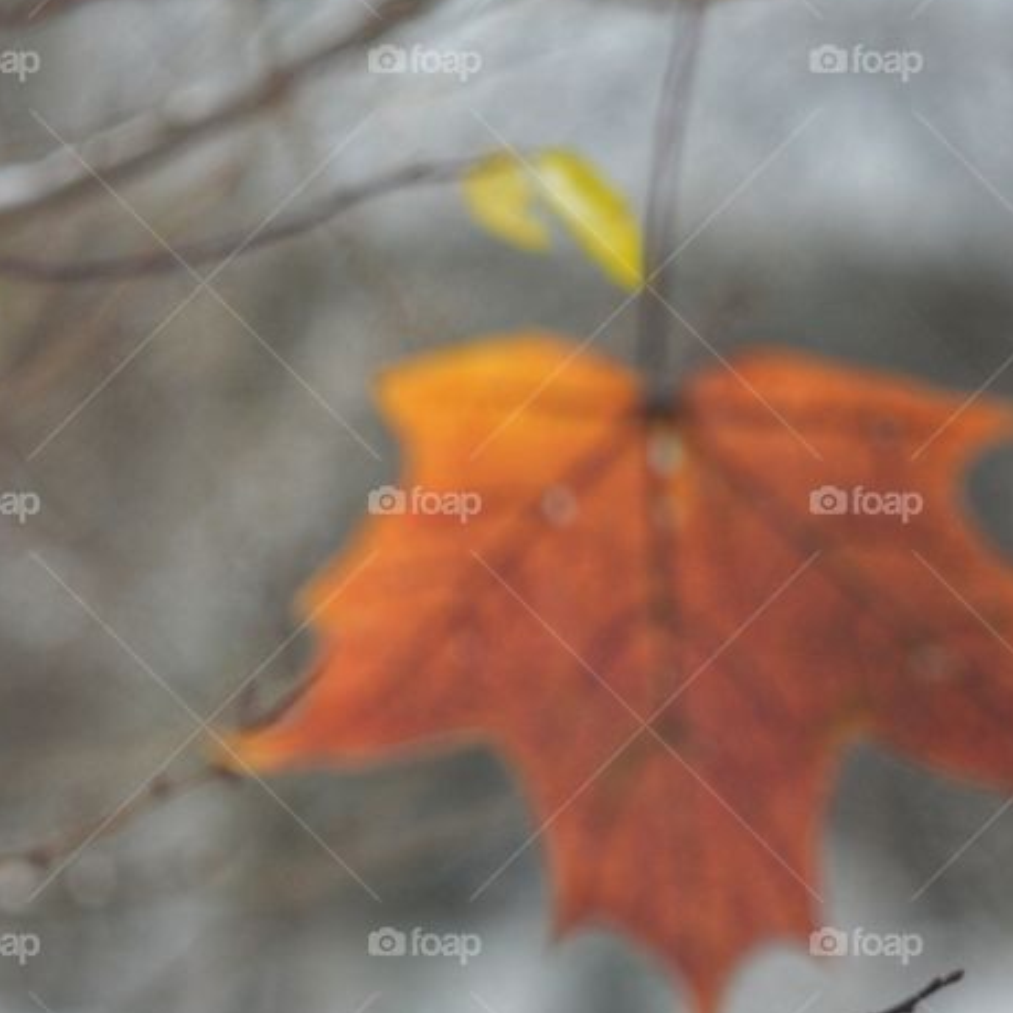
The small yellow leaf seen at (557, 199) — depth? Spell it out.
forty-four centimetres
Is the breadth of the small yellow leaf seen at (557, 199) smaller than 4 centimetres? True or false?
true
